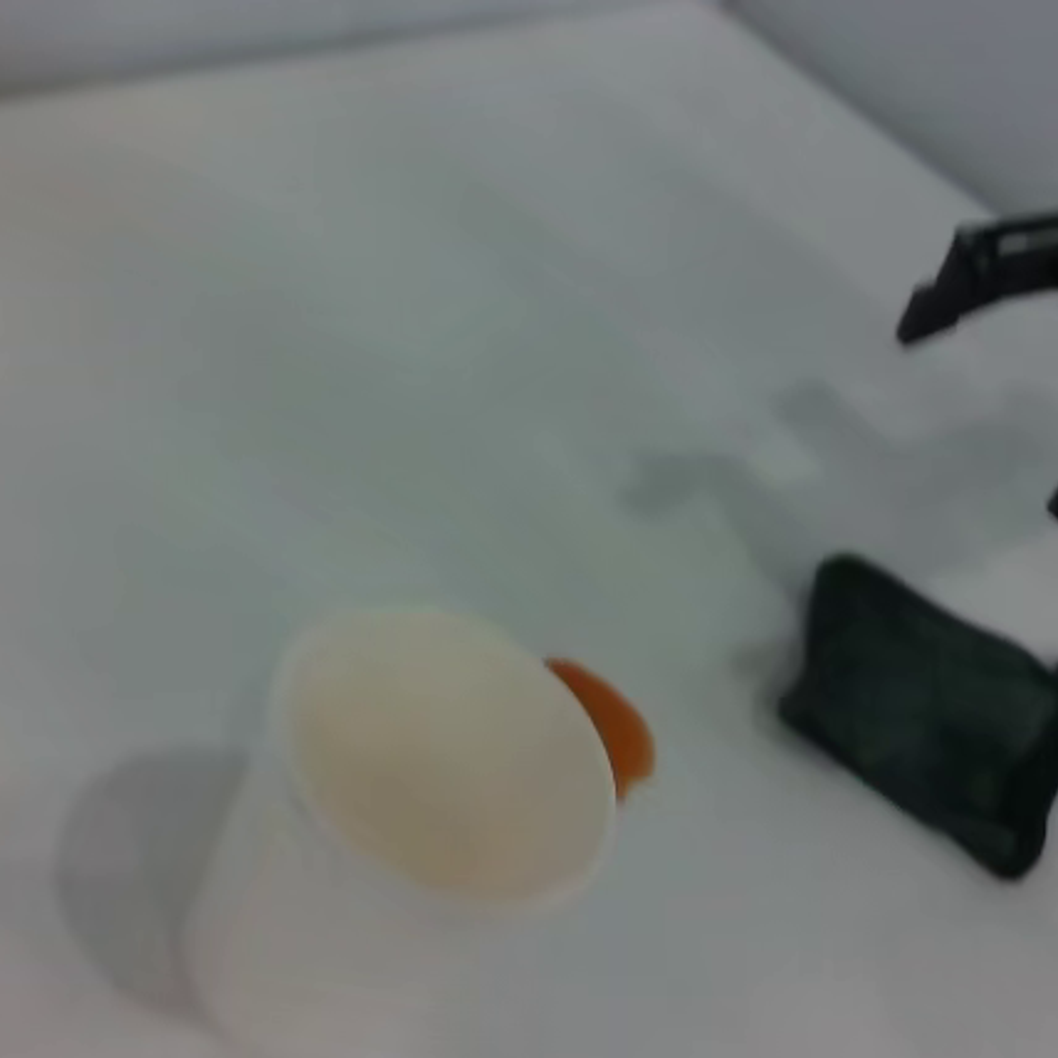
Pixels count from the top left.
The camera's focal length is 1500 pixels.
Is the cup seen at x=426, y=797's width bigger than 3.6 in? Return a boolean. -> false
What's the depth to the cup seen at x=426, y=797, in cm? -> About 32.6 cm.
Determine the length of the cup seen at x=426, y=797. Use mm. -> My estimate is 99 mm.
